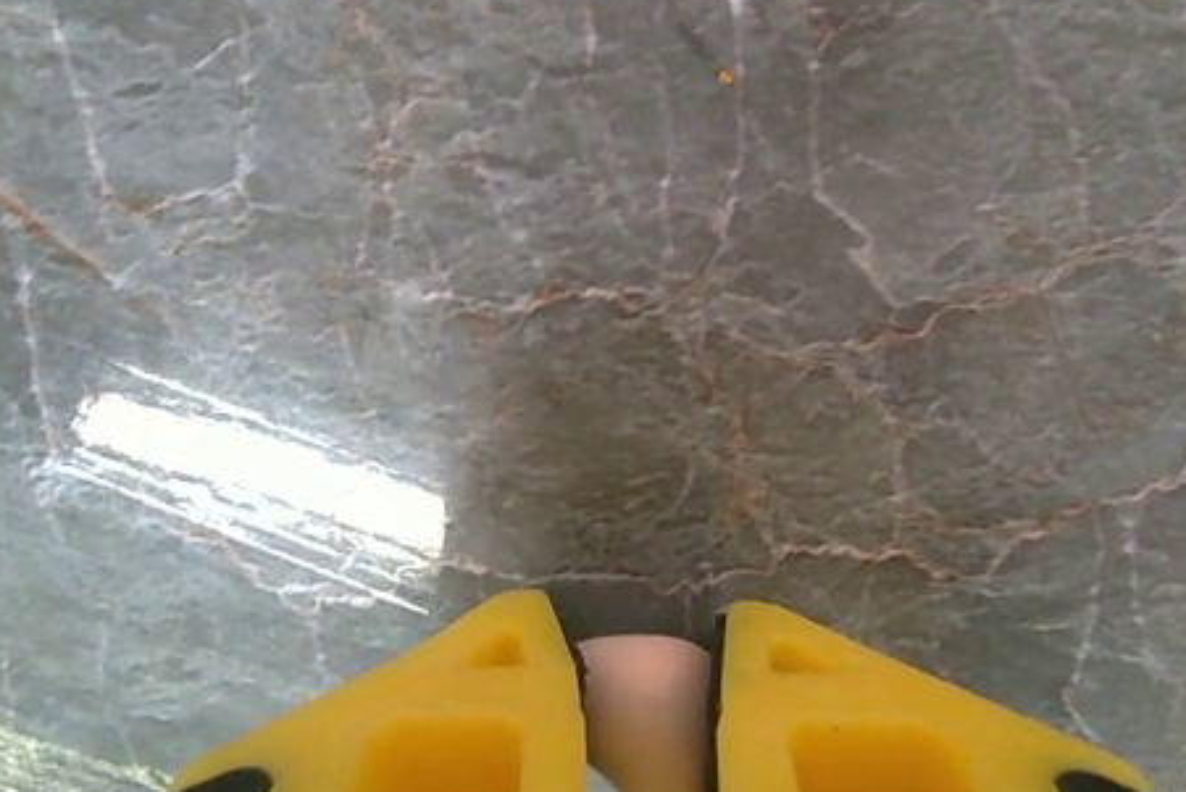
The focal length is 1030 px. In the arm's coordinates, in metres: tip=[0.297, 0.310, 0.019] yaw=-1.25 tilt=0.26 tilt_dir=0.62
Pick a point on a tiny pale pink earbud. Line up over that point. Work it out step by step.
Tiny pale pink earbud: at (640, 717)
Where the gripper would land: (664, 657)
Error right in the image ~ -0.001 m
Error up in the image ~ -0.004 m
Image right, in the arm's axes = (cos(yaw), sin(yaw)) = (cos(-1.25), sin(-1.25)) = (0.315, -0.949)
Image up, in the arm's axes = (-sin(yaw), cos(yaw)) = (0.949, 0.315)
Move = error right * image right + error up * image up = -0.001 * (0.315, -0.949) + (-0.004) * (0.949, 0.315) = (-0.004, 0.000) m
New position = tip + move = (0.297, 0.310) + (-0.004, 0.000) = (0.293, 0.310) m
Distance to move = sqrt((-0.004)**2 + 0.000**2) = 0.004 m
Lined up already (within 0.02 m)? 0.004 < 0.02, so yes
